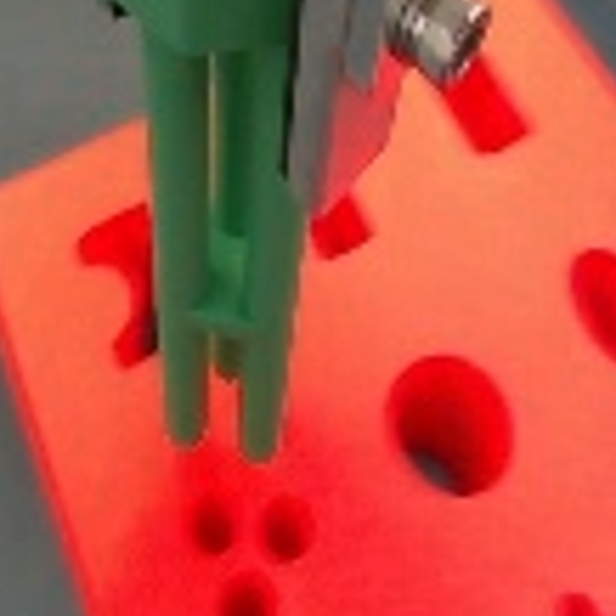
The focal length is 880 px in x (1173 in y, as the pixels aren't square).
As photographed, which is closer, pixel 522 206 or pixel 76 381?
pixel 76 381

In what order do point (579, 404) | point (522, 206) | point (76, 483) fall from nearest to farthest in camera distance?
point (76, 483) < point (579, 404) < point (522, 206)

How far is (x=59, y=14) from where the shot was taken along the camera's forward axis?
0.387 m

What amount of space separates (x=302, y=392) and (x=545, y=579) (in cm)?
7.7

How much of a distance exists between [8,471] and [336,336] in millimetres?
120

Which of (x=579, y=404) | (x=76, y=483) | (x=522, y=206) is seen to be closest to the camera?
(x=76, y=483)

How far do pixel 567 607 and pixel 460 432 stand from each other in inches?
2.28

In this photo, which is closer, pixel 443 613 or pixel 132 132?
pixel 443 613

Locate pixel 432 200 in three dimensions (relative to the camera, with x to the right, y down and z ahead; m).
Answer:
(0.041, -0.028, 0.307)

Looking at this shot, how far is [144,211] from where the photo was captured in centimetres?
29.3

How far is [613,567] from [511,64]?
144 mm

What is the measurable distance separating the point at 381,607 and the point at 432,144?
0.417ft

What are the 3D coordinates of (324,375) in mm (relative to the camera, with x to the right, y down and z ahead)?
(4, 15, 274)

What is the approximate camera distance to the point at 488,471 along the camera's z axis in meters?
0.293

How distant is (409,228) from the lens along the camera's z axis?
30.1 cm

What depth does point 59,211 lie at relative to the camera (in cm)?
28.5

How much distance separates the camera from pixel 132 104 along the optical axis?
14.58 inches

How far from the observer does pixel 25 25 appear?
15.06 inches

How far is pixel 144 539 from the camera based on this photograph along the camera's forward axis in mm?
246

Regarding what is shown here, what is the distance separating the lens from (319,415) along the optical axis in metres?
0.268

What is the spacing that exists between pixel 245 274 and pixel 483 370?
114 millimetres

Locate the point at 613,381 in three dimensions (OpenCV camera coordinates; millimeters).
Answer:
(93, 16, 286)
